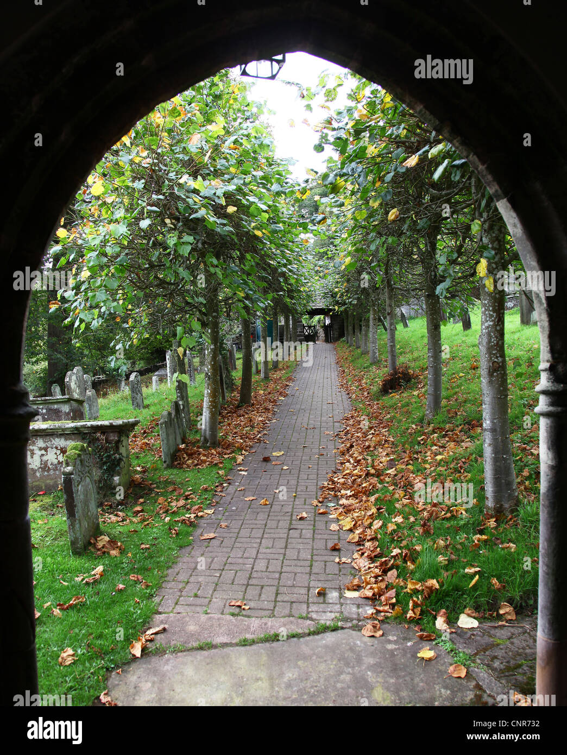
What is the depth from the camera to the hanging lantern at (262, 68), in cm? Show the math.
Opposite edges: (240, 73), (284, 63)
Physical span across the line of sight ≈ 28.9 cm
Span in pixels = sqrt((284 - 240)^2 + (73 - 63)^2) = 45 px
Focal length ≈ 440 px
Distance = focal length * physical span / span in pixels = 440 * 28.9 / 45 = 282.6 cm
